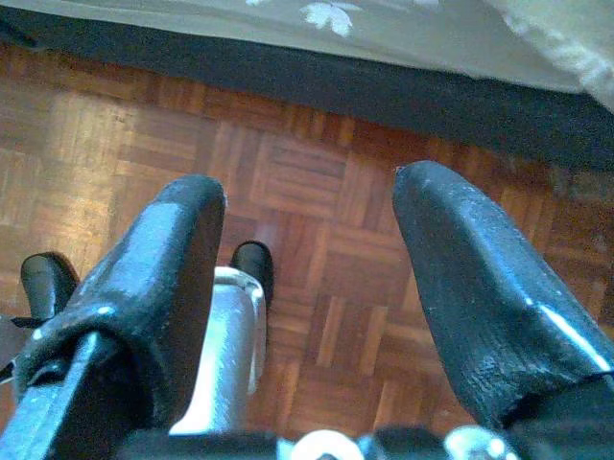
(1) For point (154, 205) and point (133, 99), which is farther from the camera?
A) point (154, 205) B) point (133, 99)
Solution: B
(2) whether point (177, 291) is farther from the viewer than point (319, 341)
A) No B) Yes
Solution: A
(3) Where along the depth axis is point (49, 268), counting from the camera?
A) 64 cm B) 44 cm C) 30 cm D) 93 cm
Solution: A
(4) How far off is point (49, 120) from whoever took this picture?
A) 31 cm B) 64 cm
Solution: B
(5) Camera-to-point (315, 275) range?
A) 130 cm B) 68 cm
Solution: B
